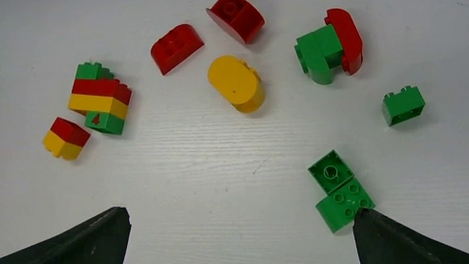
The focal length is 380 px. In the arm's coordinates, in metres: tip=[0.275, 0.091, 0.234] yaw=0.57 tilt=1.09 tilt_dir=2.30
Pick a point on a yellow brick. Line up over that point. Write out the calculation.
Yellow brick: at (80, 102)
Where the gripper would land: (313, 231)
Offset right in the image: about -0.264 m
Offset up in the image: about 0.154 m
Image right, in the arm's axes = (cos(yaw), sin(yaw)) = (cos(0.57), sin(0.57)) = (0.842, 0.540)
Image up, in the arm's axes = (-sin(yaw), cos(yaw)) = (-0.540, 0.842)
Move = offset right * image right + offset up * image up = -0.264 * (0.842, 0.540) + 0.154 * (-0.540, 0.842) = (-0.305, -0.013) m
Target = tip + move = (0.275, 0.091) + (-0.305, -0.013) = (-0.030, 0.078) m
Length of the move = sqrt((-0.305)^2 + (-0.013)^2) = 0.305 m
Lined up to begin with (within 0.02 m)? 0.305 >= 0.02, so no
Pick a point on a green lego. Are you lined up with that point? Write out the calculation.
Green lego: at (402, 106)
Where the gripper would land: (313, 231)
Offset right in the image: about 0.088 m
Offset up in the image: about 0.108 m
Image right, in the arm's axes = (cos(yaw), sin(yaw)) = (cos(0.57), sin(0.57)) = (0.842, 0.540)
Image up, in the arm's axes = (-sin(yaw), cos(yaw)) = (-0.540, 0.842)
Move = offset right * image right + offset up * image up = 0.088 * (0.842, 0.540) + 0.108 * (-0.540, 0.842) = (0.016, 0.138) m
Target = tip + move = (0.275, 0.091) + (0.016, 0.138) = (0.291, 0.229) m
Length of the move = sqrt(0.016^2 + 0.138^2) = 0.139 m
Lined up (within 0.02 m)? 0.139 >= 0.02, so no
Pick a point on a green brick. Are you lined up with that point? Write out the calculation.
Green brick: at (103, 121)
Where the gripper would land: (313, 231)
Offset right in the image: about -0.228 m
Offset up in the image: about 0.126 m
Image right, in the arm's axes = (cos(yaw), sin(yaw)) = (cos(0.57), sin(0.57)) = (0.842, 0.540)
Image up, in the arm's axes = (-sin(yaw), cos(yaw)) = (-0.540, 0.842)
Move = offset right * image right + offset up * image up = -0.228 * (0.842, 0.540) + 0.126 * (-0.540, 0.842) = (-0.260, -0.017) m
Target = tip + move = (0.275, 0.091) + (-0.260, -0.017) = (0.015, 0.074) m
Length of the move = sqrt((-0.260)^2 + (-0.017)^2) = 0.261 m
Lined up (within 0.02 m)? 0.261 >= 0.02, so no
